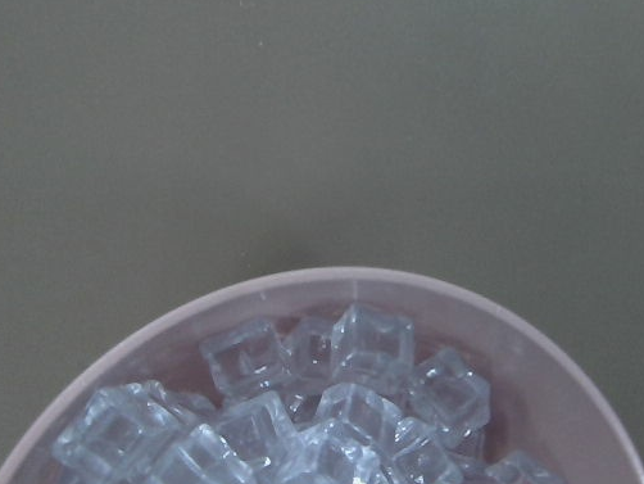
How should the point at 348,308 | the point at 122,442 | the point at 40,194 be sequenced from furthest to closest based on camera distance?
the point at 40,194, the point at 348,308, the point at 122,442

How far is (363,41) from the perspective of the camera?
27.8 centimetres

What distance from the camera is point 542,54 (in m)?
0.298

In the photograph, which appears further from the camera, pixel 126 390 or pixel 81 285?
pixel 81 285

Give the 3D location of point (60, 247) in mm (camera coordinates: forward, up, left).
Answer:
(243, -2, 105)

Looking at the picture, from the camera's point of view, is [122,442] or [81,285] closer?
[122,442]

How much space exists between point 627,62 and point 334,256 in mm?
190

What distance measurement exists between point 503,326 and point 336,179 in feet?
0.368

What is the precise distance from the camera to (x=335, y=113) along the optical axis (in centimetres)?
27.2

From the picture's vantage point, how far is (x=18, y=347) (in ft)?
0.775

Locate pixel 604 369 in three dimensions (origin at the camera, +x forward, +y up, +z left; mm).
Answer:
(290, -62, -138)

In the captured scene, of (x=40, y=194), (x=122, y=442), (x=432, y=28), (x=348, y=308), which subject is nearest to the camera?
(x=122, y=442)

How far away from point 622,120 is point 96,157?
257 millimetres

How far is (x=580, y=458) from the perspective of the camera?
0.669ft

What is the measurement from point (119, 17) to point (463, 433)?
0.218 m

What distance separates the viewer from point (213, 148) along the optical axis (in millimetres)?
259

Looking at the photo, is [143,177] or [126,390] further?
[143,177]

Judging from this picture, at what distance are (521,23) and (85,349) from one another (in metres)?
0.254

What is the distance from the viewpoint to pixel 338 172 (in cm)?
27.0

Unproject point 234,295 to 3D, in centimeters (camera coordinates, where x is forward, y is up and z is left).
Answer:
(20.3, -1.8, 3.0)

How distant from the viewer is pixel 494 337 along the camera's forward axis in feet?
0.639

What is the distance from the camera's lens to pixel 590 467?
201 millimetres

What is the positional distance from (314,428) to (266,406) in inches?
0.72
